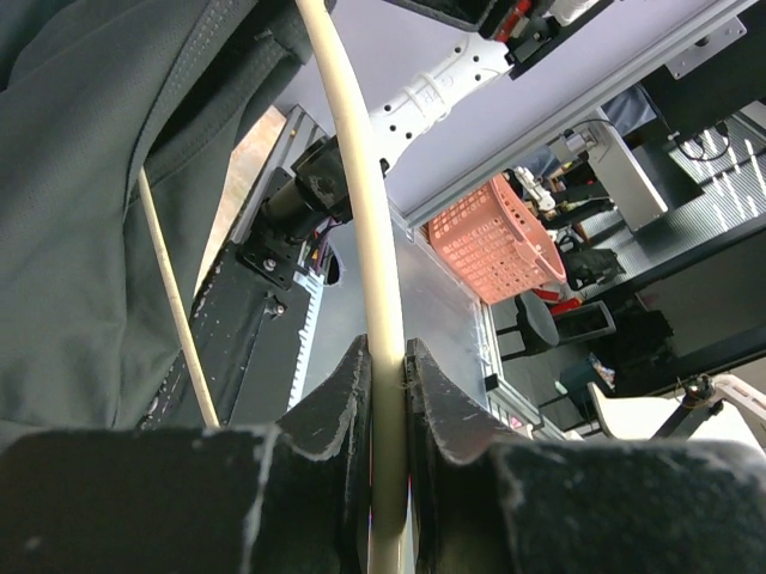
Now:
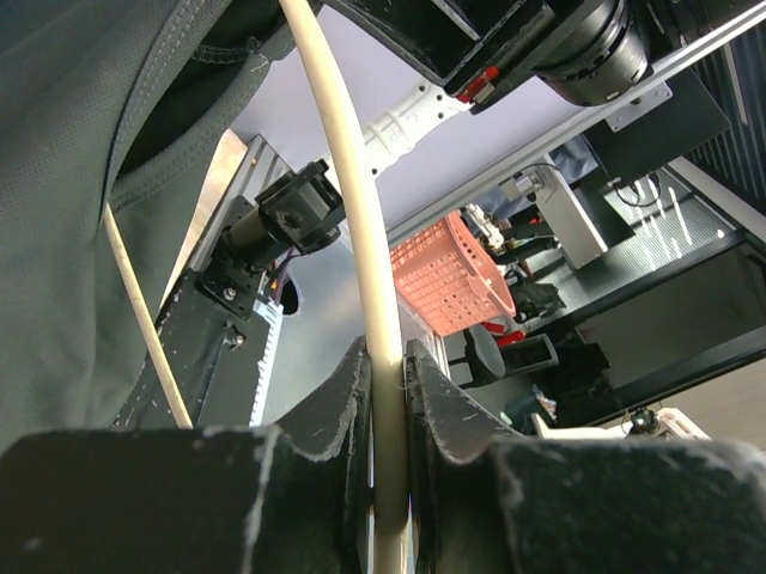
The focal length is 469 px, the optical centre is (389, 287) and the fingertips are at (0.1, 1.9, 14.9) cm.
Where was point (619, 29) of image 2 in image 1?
out of view
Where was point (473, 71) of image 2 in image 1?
[505, 10]
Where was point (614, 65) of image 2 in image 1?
out of view
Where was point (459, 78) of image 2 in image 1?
[491, 20]
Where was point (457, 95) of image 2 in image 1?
[494, 37]
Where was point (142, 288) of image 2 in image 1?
[176, 263]
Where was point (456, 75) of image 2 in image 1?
[488, 18]
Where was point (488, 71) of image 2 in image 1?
[521, 5]
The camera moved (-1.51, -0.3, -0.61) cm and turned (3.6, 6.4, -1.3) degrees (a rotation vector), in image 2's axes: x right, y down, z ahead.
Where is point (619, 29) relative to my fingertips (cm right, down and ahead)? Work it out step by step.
Match in image 1: out of view, so can't triangulate
Estimated depth ≈ 22.2 cm
Right of the camera ≈ 11.1 cm
Down from the camera ≈ -12.4 cm
Offset = (right, down, depth) - fingertips = (11.1, -12.4, 22.2) - (0.1, 1.9, 14.9) = (11.0, -14.3, 7.3) cm
Between the fingers? no
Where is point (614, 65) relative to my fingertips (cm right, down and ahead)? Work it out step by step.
Match in image 1: out of view, so can't triangulate
Estimated depth ≈ 24.0 cm
Right of the camera ≈ 11.7 cm
Down from the camera ≈ -11.6 cm
Offset = (right, down, depth) - fingertips = (11.7, -11.6, 24.0) - (0.1, 1.9, 14.9) = (11.6, -13.5, 9.1) cm
Between the fingers? no
